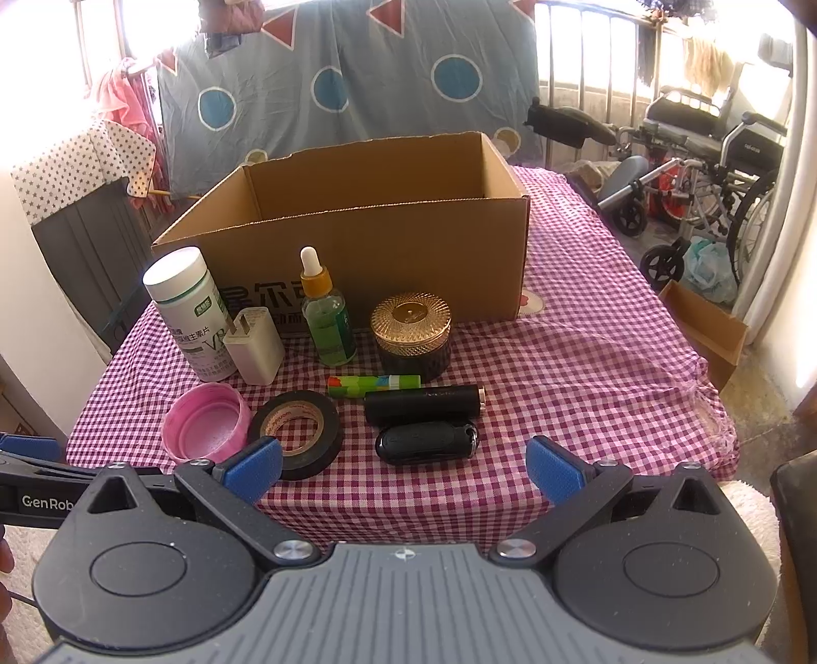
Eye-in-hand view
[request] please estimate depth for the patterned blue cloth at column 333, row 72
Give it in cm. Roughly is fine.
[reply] 124 cm.
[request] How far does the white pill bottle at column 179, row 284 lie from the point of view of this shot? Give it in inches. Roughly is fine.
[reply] Maybe 9 in.
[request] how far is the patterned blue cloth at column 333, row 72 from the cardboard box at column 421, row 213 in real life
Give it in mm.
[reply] Roughly 1462 mm.
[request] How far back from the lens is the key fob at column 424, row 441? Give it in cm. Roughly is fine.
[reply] About 22 cm.
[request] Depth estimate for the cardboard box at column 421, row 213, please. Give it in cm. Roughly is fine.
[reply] Estimated at 24 cm.
